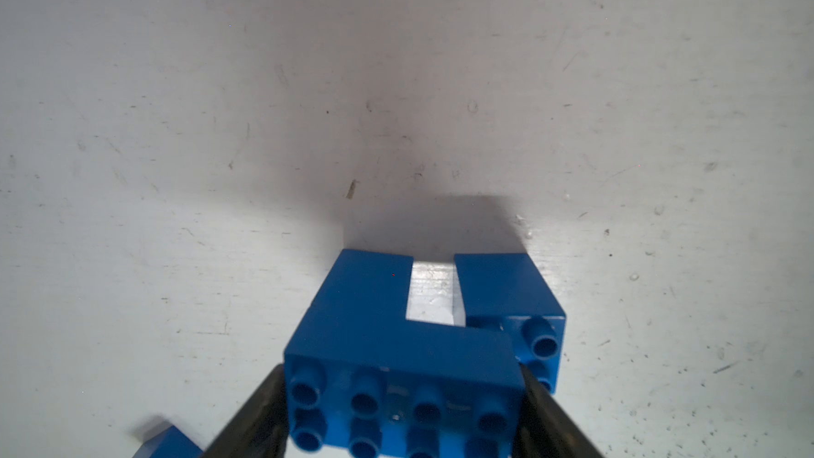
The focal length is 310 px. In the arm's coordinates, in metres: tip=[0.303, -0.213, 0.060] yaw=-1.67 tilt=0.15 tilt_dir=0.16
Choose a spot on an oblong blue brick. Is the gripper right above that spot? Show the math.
Oblong blue brick: at (401, 391)
Spot straight below the gripper: (396, 377)
Error right in the image ≈ 0.002 m
Error up in the image ≈ 0.010 m, ignoring height (the point only appears below the landing spot because of the viewpoint)
Image right, in the arm's axes = (cos(yaw), sin(yaw)) = (cos(-1.67), sin(-1.67)) = (-0.099, -0.995)
Image up, in the arm's axes = (-sin(yaw), cos(yaw)) = (0.995, -0.099)
Move = error right × image right + error up × image up = 0.002 × (-0.099, -0.995) + 0.010 × (0.995, -0.099) = (0.010, -0.003) m
Goal = tip + move = (0.303, -0.213) + (0.010, -0.003) = (0.313, -0.216) m
Distance to move = √(0.010² + (-0.003)²) = 0.010 m
Lined up (within 0.02 m)? 0.010 < 0.02, so yes
